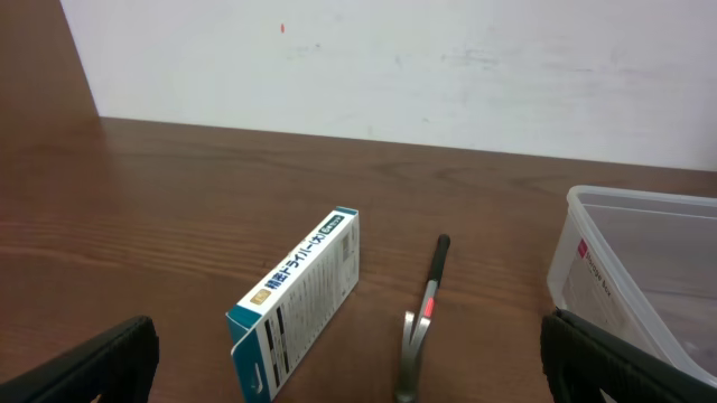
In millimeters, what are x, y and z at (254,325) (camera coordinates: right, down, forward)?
(-59, 69, 203)

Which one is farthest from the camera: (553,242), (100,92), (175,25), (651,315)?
(100,92)

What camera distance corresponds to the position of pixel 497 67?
524 millimetres

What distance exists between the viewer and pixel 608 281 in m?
0.222

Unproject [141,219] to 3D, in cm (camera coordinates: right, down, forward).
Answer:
(-24.8, 2.0, 40.9)

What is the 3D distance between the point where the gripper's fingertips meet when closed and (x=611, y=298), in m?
0.206

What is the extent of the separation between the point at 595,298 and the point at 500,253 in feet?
0.457

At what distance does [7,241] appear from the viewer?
0.368m

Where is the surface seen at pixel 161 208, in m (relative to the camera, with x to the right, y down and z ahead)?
(-0.235, 0.008, 0.428)

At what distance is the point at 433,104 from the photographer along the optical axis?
0.567 m

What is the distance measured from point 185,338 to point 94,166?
14.36 inches

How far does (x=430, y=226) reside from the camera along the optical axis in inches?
16.63

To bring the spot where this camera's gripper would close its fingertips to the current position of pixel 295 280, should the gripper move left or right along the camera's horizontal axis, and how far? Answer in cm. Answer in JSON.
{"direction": "left", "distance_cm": 4.1}

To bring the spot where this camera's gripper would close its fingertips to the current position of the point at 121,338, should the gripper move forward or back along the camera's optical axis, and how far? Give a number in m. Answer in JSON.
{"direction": "back", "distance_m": 0.017}

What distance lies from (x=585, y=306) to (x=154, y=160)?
0.556 meters

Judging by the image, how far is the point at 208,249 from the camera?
14.64 inches

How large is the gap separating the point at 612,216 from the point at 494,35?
31.7 cm

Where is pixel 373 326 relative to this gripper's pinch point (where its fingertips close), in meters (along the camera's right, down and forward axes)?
(0.012, 0.069, 0.206)

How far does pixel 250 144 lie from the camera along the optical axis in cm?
58.6

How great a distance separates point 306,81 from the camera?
0.574 meters

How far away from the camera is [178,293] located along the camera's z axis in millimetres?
320

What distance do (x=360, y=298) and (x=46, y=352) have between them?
0.791 ft

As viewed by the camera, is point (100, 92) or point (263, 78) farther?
point (100, 92)

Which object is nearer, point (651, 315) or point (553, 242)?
point (651, 315)

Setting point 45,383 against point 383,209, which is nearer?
point 45,383

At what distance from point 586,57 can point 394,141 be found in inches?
11.70

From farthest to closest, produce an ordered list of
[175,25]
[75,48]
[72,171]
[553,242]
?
1. [75,48]
2. [175,25]
3. [72,171]
4. [553,242]
